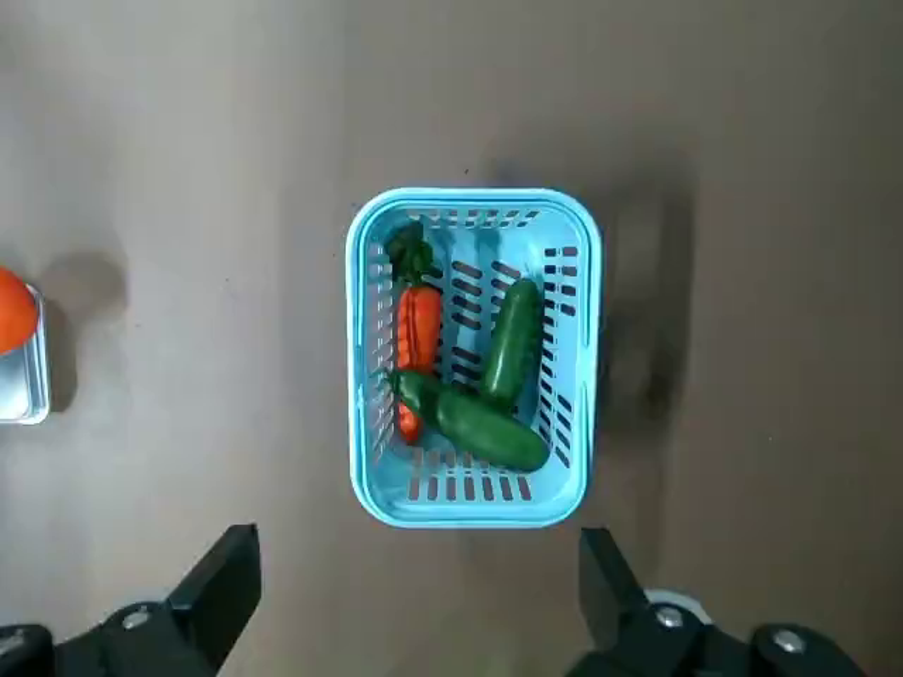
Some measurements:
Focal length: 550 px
Operator: What is the distance between the camera and the blue plastic basket near 490,239? Round it.
Robot: 57cm
Operator: To point directly at the blue plastic basket near 490,239, which way does the arm need to shift in the wrist camera view, upward or downward?
Robot: Up
Operator: For the blue plastic basket near 490,239, what's the left/right correction for the gripper? Round it.
Robot: Right: 5cm
